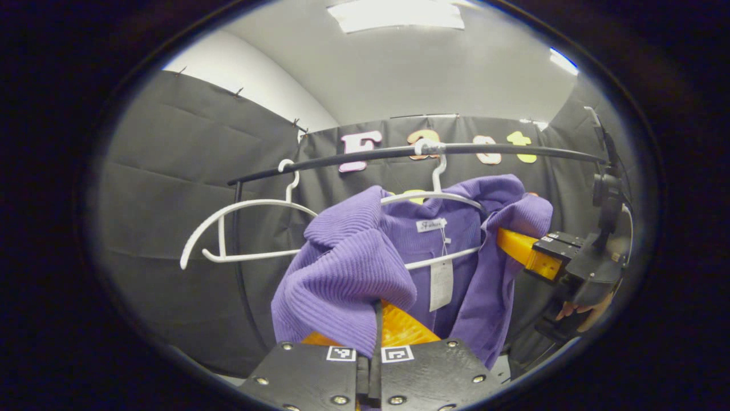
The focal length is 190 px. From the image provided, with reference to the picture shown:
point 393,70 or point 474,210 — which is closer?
point 474,210

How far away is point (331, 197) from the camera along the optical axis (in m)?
1.10

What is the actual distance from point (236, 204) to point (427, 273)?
0.966 ft

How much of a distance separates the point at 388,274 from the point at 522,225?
0.626 ft

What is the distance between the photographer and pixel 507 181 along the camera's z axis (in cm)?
22.1

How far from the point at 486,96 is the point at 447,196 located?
2.89 m

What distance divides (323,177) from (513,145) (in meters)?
1.08

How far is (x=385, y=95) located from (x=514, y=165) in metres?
2.11

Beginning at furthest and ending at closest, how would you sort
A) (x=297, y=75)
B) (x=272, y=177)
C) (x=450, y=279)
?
(x=297, y=75), (x=272, y=177), (x=450, y=279)

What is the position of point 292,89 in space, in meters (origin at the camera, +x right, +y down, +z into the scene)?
(-0.842, -1.533, 1.549)

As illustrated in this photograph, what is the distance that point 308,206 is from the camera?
1107 millimetres

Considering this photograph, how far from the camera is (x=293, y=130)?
1.25 m

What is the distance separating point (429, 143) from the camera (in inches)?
9.78

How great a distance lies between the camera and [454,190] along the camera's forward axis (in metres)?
0.26

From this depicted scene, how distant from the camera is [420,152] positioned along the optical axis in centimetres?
24.2

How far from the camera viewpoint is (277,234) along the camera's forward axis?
98.4cm

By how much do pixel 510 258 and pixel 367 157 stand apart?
28.0 cm

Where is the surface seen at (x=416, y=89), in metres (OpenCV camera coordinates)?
(0.699, -1.842, 1.931)

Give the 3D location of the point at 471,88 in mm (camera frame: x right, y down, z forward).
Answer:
(1467, -1871, 1655)

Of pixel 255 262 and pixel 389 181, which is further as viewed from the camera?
pixel 389 181

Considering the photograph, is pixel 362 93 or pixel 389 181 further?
pixel 362 93

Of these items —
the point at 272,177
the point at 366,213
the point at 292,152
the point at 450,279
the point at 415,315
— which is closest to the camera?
the point at 366,213

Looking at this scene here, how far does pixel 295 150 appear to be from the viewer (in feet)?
4.12
